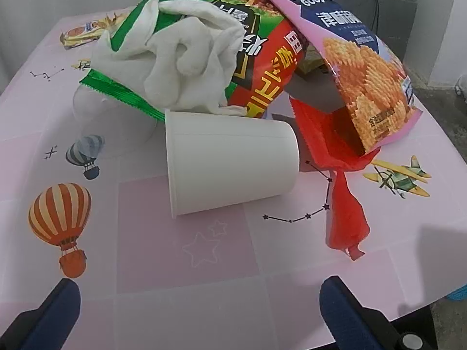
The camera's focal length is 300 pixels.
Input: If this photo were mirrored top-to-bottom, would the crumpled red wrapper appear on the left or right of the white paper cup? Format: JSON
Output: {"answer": "right"}
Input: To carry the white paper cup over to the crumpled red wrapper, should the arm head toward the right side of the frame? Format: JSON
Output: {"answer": "yes"}
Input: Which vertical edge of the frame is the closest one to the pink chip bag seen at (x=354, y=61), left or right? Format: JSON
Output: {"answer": "right"}
